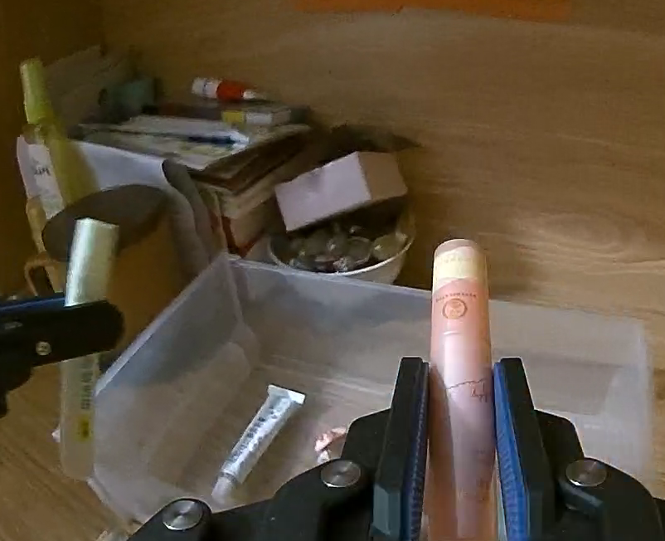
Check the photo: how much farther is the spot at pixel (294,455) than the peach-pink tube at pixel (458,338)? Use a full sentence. The spot at pixel (294,455) is farther from the camera than the peach-pink tube at pixel (458,338) by 164 millimeters.
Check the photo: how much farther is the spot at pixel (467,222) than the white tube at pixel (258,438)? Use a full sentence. The spot at pixel (467,222) is farther from the camera than the white tube at pixel (258,438) by 108 millimeters.
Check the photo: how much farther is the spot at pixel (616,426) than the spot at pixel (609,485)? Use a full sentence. The spot at pixel (616,426) is farther from the camera than the spot at pixel (609,485) by 168 millimeters.
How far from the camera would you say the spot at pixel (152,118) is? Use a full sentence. Along the camera's viewing axis, the spot at pixel (152,118) is 389 millimeters out.
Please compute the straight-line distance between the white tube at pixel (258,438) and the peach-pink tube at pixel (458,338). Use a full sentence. The distance of the white tube at pixel (258,438) from the peach-pink tube at pixel (458,338) is about 192 millimeters.
